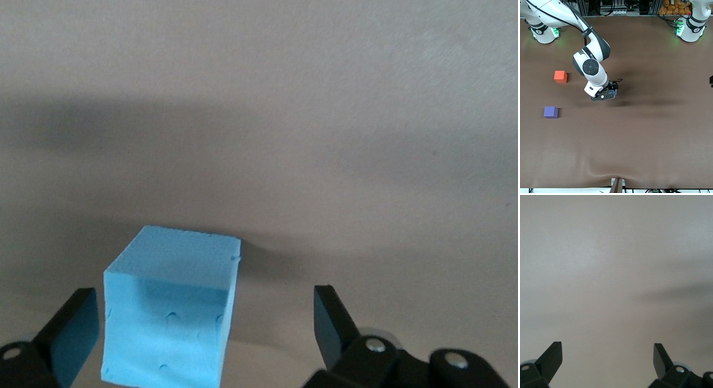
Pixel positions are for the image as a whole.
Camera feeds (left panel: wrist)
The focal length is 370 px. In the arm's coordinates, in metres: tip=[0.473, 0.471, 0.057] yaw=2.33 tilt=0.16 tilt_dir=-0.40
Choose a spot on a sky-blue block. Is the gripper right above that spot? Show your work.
Sky-blue block: pixel (171, 312)
Where the gripper would land: (206, 295)
Offset right in the picture ≈ -0.015 m
Offset up in the picture ≈ -0.007 m
Picture right, in the arm's axes = (cos(yaw), sin(yaw)) = (cos(2.33), sin(2.33)) = (-0.688, 0.725)
Picture up, in the arm's axes = (-sin(yaw), cos(yaw)) = (-0.725, -0.688)
Move = offset right × picture right + offset up × picture up = -0.015 × (-0.688, 0.725) + (-0.007) × (-0.725, -0.688) = (0.015, -0.006) m
Target = tip + move = (0.473, 0.471) + (0.015, -0.006) = (0.488, 0.465) m
Distance to move = √(0.015² + (-0.006)²) = 0.016 m
Lined up (within 0.02 m)? 0.016 < 0.02, so yes
